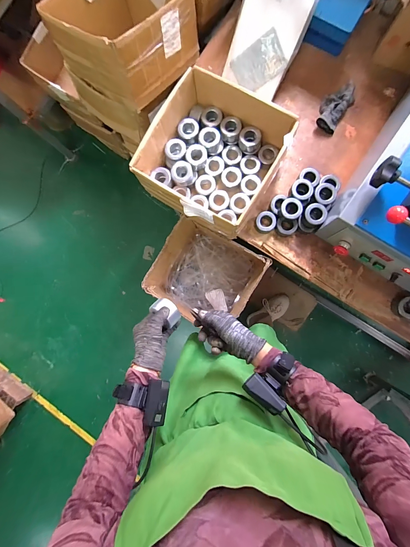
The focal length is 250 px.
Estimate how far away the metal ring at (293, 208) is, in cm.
71.7
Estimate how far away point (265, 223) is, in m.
0.744
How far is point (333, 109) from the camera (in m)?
0.739
